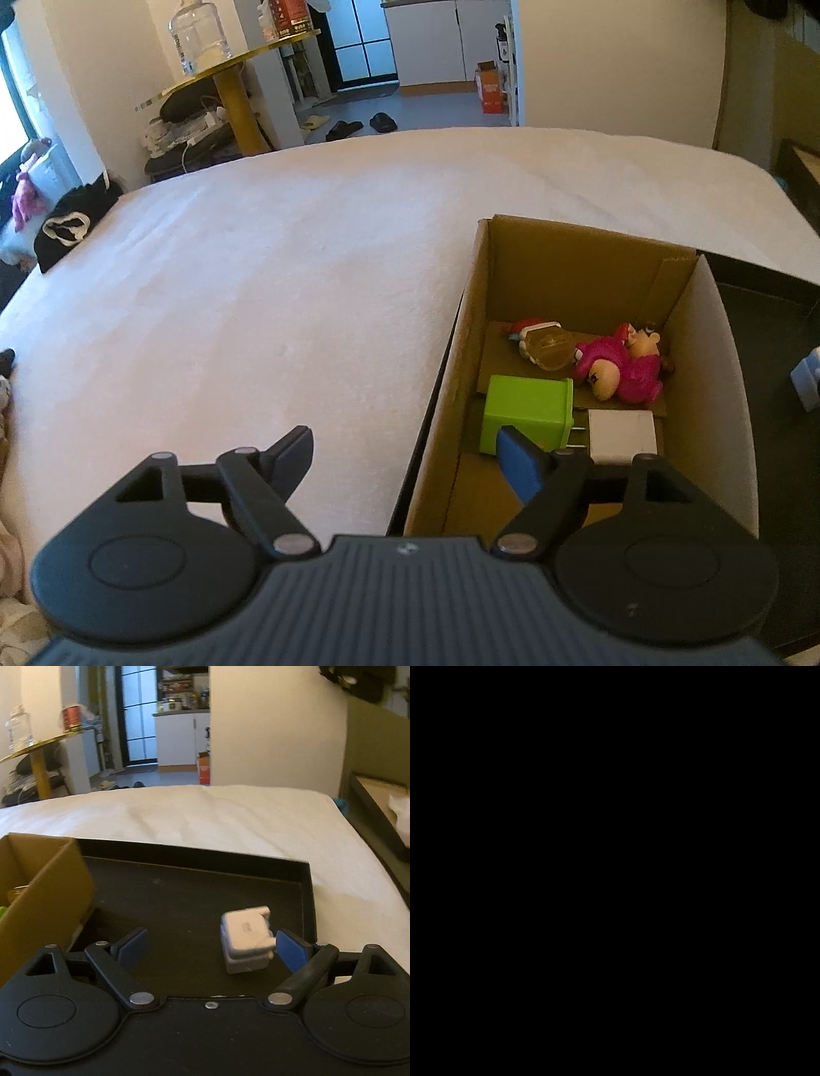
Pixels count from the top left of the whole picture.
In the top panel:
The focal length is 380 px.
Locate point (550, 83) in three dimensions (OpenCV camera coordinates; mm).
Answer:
(565, -1008, 1159)

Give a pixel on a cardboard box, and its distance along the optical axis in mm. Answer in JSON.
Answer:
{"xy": [580, 256], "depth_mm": 223}

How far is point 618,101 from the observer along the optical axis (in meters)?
1.126

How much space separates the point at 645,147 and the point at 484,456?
60.9 cm

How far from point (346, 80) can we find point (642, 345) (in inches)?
131.95

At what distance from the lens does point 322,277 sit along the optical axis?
38.4 centimetres

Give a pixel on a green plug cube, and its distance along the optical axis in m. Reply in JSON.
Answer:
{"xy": [528, 413], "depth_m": 0.192}

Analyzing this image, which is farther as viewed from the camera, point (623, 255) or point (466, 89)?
point (466, 89)

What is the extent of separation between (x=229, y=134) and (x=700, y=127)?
6.347 ft

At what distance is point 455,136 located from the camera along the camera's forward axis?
22.92 inches

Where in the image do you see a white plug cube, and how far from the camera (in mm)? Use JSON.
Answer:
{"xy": [622, 442], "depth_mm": 198}

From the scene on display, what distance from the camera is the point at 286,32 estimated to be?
73.0 centimetres

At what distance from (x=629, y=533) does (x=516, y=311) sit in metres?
0.229

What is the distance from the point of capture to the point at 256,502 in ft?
0.234

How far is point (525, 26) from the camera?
3.288 ft

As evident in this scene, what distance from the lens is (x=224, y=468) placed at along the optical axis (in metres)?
0.085

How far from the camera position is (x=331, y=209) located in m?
0.478

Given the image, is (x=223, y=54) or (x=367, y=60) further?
(x=367, y=60)

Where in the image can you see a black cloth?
(66, 230)

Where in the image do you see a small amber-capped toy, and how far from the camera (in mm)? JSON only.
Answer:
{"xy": [543, 344], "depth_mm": 229}

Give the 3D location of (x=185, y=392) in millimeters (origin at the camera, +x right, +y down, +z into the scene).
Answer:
(-206, 47, 314)

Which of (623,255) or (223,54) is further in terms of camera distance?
(223,54)
